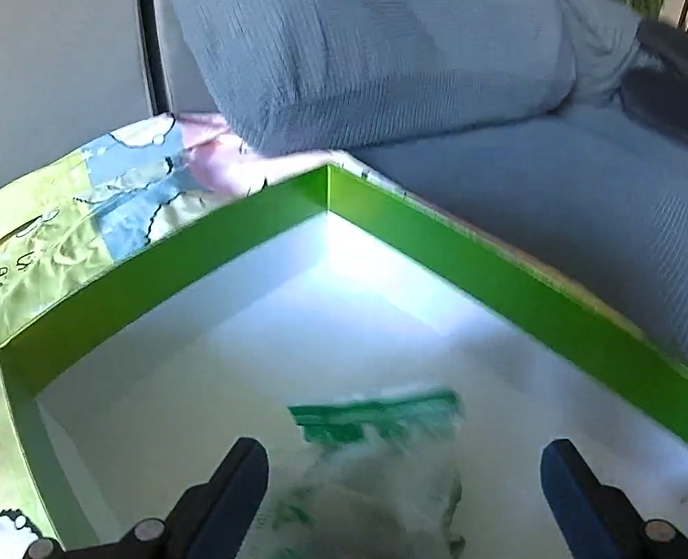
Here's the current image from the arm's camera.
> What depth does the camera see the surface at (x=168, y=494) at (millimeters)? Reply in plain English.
The surface at (x=168, y=494) is at a depth of 141 millimeters.
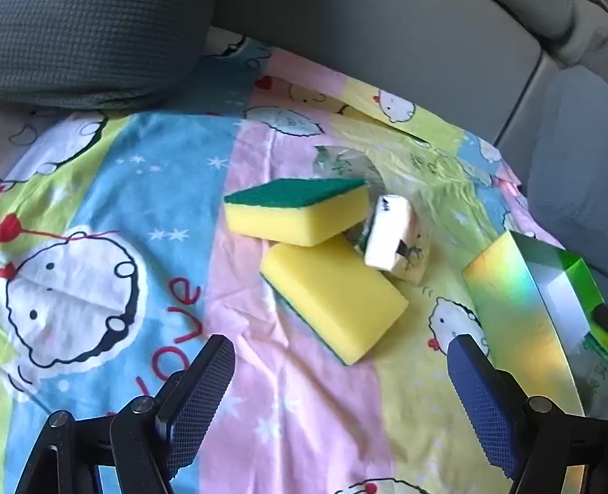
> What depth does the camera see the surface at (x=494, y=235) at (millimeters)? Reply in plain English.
The surface at (x=494, y=235) is at a depth of 385 millimeters.
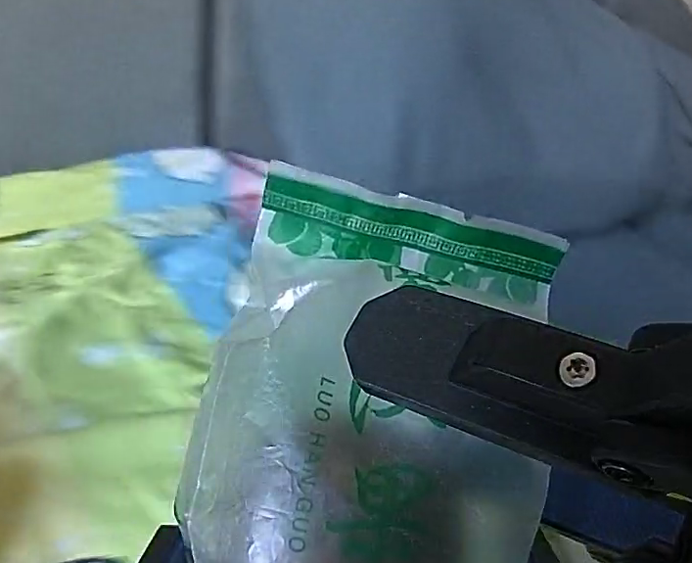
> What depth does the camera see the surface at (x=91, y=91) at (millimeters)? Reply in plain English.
The surface at (x=91, y=91) is at a depth of 500 millimeters.
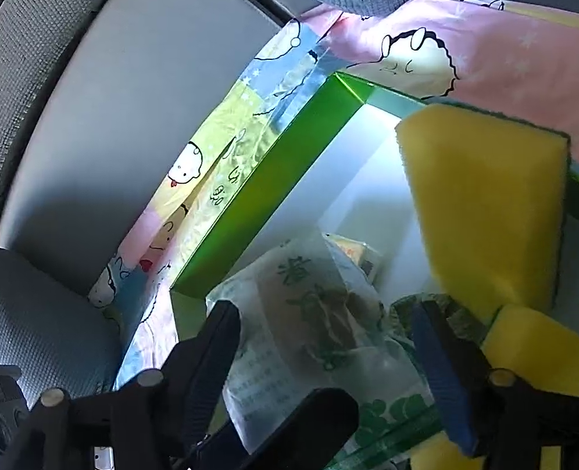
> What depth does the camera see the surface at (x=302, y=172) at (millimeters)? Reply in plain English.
The surface at (x=302, y=172) is at a depth of 242 millimeters.
